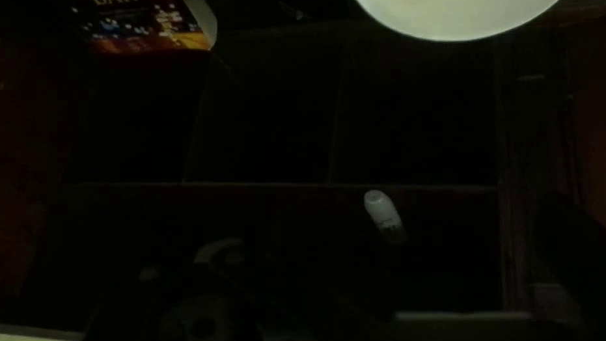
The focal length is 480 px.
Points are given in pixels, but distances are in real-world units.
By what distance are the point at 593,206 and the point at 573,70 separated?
9.9 cm

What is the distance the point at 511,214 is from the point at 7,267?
14.65 inches

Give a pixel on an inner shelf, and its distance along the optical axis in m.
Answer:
(265, 185), 0.365 m

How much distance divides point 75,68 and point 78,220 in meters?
0.136

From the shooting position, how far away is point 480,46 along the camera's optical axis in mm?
360

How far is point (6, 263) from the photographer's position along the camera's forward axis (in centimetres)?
38.1

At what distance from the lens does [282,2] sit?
1.188 feet

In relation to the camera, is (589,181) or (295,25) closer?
(589,181)

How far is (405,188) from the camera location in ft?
1.090

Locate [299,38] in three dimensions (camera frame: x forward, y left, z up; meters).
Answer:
(0.391, 0.003, 0.110)

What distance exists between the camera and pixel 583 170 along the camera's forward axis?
0.962 ft

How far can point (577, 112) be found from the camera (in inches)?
12.14

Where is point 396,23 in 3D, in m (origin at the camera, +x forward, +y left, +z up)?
(0.213, -0.042, 0.067)

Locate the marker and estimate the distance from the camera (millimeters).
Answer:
[385, 216], 346 millimeters

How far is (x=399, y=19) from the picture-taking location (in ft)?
0.701

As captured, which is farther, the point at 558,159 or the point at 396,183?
the point at 396,183

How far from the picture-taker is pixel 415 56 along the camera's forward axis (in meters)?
0.376

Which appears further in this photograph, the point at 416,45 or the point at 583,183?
the point at 416,45

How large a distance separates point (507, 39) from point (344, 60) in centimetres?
12.5
